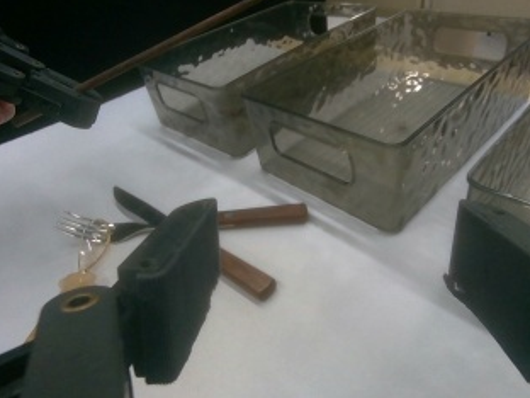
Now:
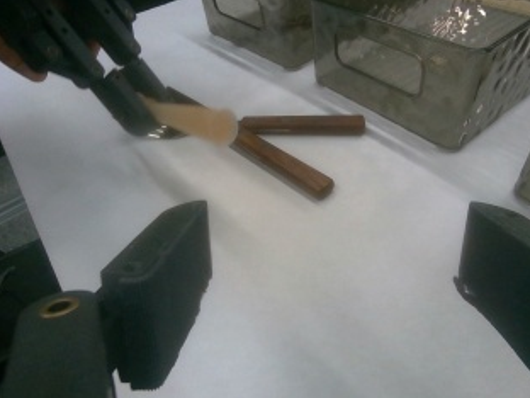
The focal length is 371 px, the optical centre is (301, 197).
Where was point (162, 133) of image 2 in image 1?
[107, 236]
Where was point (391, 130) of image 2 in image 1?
[334, 214]
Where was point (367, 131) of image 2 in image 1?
[311, 218]
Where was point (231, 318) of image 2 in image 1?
out of view
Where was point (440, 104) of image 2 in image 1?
[373, 191]
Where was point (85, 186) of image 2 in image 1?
[22, 307]
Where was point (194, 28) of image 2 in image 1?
[146, 120]
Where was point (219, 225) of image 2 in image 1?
hidden
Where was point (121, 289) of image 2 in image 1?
on the gripper
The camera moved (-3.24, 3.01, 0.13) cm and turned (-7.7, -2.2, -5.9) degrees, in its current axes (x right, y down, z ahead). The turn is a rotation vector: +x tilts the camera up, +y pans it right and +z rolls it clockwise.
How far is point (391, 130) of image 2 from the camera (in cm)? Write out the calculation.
Match in image 1: (334, 214)
Lens distortion: small
Without the rotation = (334, 214) rotated by (7.7, 2.2, 5.9) degrees = (349, 168)
Parallax in x = 349 - 391 = -42 px
Pixels from centre = 349 - 301 = 48 px
Depth = (focal length * move right - pixels from centre * move ahead) / parallax = (371 * (-3.24) - 48 * 0.13) / (-42) = (-1202.04 - 6.24) / (-42) = -1208.28 / (-42) = 28.8 cm
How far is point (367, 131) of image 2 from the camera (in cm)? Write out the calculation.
Match in image 1: (311, 218)
Lens distortion: small
Without the rotation = (311, 218) rotated by (7.7, 2.2, 5.9) degrees = (326, 170)
Parallax in x = 326 - 367 = -41 px
Pixels from centre = 326 - 301 = 25 px
Depth = (focal length * move right - pixels from centre * move ahead) / parallax = (371 * (-3.24) - 25 * 0.13) / (-41) = (-1202.04 - 3.25) / (-41) = -1205.29 / (-41) = 29.4 cm
